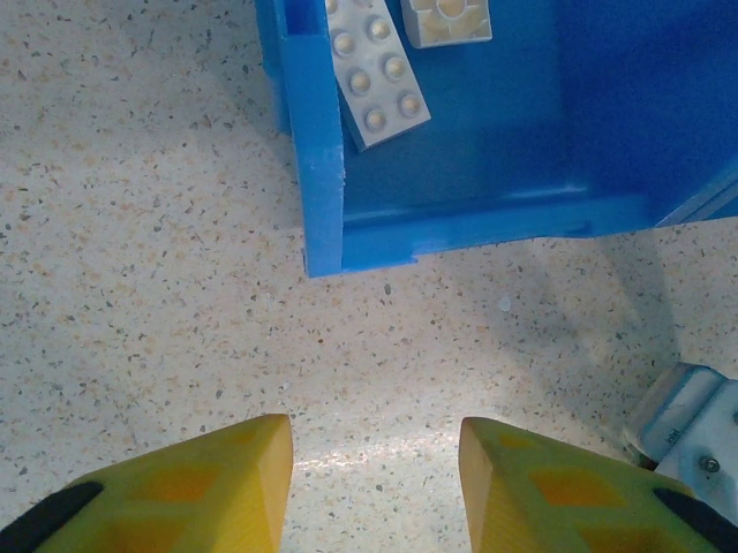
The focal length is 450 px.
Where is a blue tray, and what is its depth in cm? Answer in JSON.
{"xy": [585, 123], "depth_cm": 20.8}
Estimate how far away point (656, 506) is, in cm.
5.8
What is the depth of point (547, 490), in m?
0.068
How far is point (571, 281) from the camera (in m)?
0.241
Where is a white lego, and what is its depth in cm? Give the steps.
Pixel: (434, 22)
Opposite edges: (405, 24), (490, 24)
Size in the image = 490 - 405 = 85 px
Physical size ≈ 3.6 cm
Depth = focal length * physical size / size in the image = 450 * 3.6 / 85 = 19.1 cm
